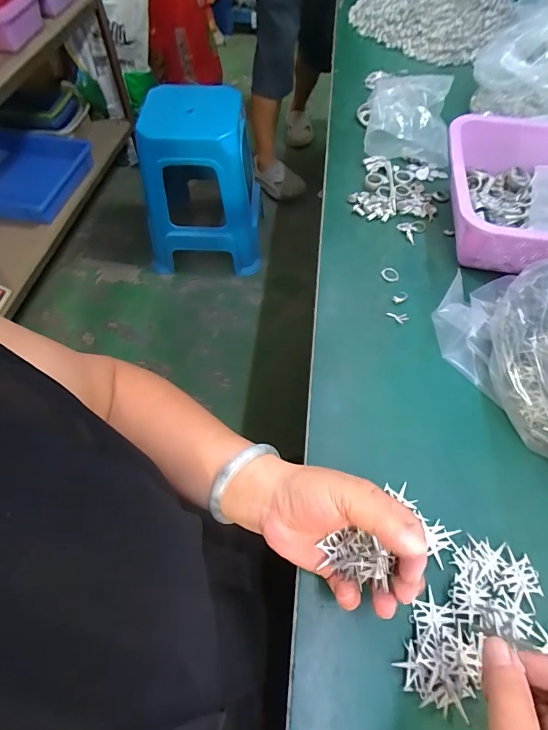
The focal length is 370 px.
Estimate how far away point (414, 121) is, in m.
0.53
